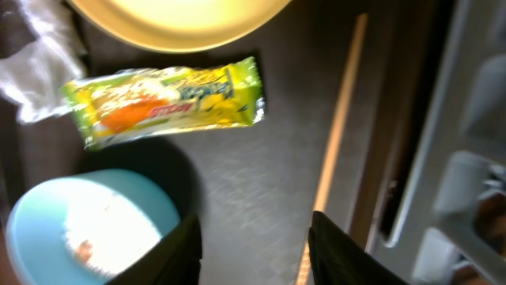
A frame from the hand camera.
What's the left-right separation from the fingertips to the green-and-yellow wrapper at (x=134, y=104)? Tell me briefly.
Roughly 8.2 centimeters to the left.
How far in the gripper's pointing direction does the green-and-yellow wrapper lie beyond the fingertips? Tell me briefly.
About 10.1 centimeters along the axis.
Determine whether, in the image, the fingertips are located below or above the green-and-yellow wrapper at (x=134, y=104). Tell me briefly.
The fingertips appear below the green-and-yellow wrapper at (x=134, y=104) in the image.
